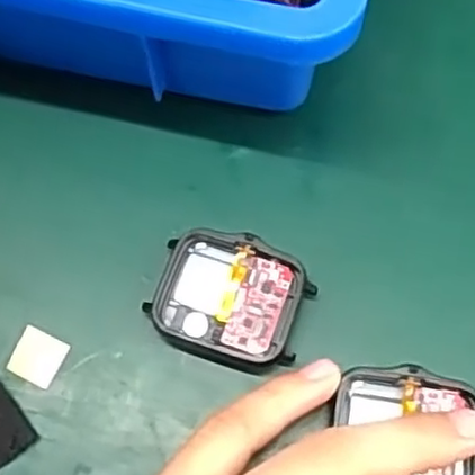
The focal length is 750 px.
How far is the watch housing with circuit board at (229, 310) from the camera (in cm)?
23.9
